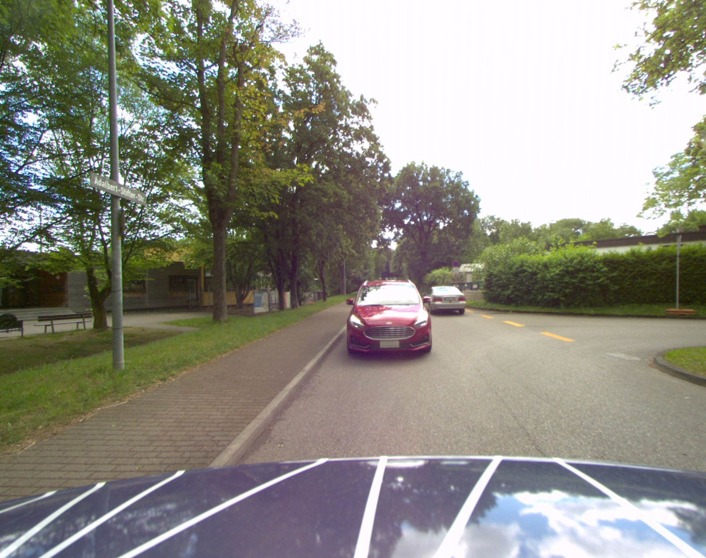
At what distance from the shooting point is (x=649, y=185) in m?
19.7

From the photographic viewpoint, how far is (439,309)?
47.8ft

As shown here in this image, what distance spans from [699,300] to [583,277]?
4.16m

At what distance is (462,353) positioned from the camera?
7.66 metres

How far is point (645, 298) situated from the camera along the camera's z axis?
12979mm

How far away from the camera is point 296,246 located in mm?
17687

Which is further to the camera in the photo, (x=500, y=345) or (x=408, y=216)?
(x=408, y=216)

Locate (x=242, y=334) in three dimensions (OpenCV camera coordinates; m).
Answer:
(-3.03, 1.58, 9.81)

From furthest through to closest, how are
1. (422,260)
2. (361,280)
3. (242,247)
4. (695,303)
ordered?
(361,280) > (422,260) > (242,247) > (695,303)

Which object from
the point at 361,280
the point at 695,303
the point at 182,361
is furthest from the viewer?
the point at 361,280

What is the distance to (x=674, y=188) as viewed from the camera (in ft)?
52.3

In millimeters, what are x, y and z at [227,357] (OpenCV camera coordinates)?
(-2593, 1654, 7383)

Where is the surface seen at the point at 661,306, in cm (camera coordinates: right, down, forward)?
(1280, 114, 1275)

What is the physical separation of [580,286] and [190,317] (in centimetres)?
2460

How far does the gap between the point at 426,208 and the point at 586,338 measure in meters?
40.7

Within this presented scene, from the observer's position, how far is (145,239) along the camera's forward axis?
1606cm

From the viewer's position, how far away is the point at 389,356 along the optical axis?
7.58 m

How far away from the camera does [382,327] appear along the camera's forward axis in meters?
6.75

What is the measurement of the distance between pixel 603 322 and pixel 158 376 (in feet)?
46.4

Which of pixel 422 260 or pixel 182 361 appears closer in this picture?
pixel 182 361

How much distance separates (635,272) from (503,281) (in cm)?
571

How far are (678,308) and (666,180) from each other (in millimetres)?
13613
